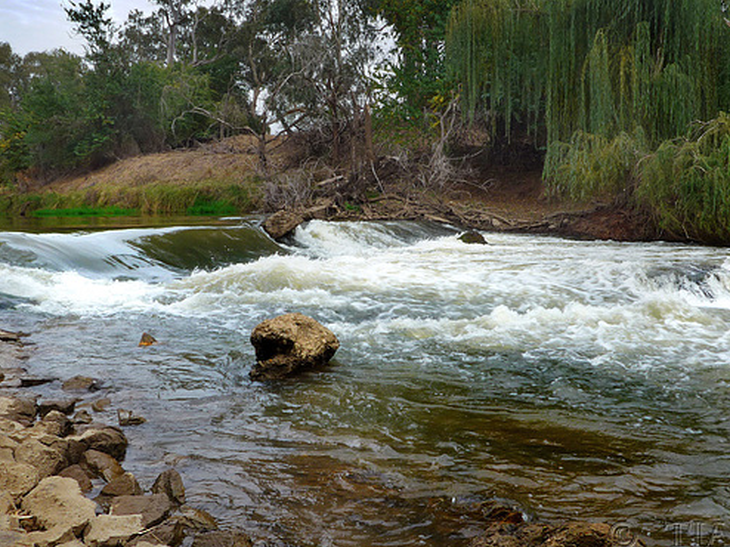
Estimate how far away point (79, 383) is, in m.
4.570
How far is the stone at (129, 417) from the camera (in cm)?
388.7
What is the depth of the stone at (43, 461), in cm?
298.4
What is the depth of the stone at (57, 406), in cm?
394.9
